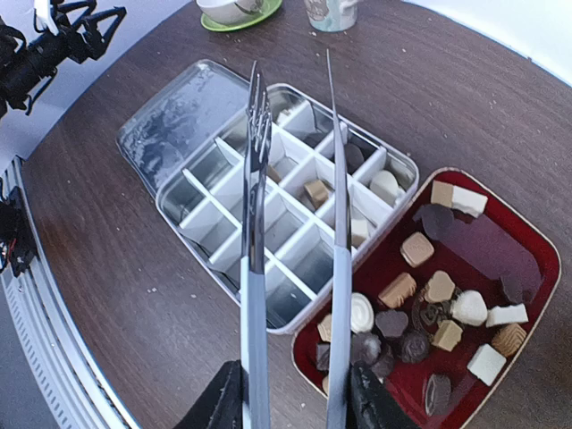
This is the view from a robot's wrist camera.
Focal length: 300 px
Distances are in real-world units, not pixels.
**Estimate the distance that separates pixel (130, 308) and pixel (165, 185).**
147 millimetres

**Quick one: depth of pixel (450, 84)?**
329 millimetres

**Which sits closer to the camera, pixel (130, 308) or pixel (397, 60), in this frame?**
pixel (130, 308)

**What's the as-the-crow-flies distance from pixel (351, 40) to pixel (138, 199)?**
369 millimetres

